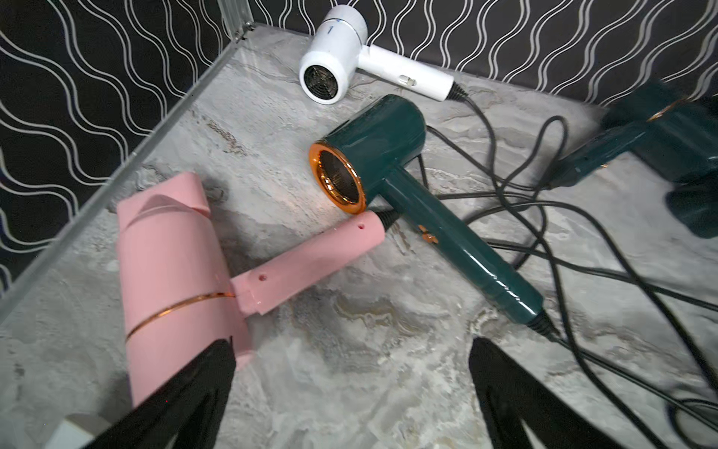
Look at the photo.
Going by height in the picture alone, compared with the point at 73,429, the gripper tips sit higher.
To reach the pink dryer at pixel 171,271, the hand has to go left.
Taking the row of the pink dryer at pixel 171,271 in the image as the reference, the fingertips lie below it.
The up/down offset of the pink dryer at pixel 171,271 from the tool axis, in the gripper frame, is 2.1 centimeters down.
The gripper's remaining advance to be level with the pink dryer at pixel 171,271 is 7.1 centimeters.
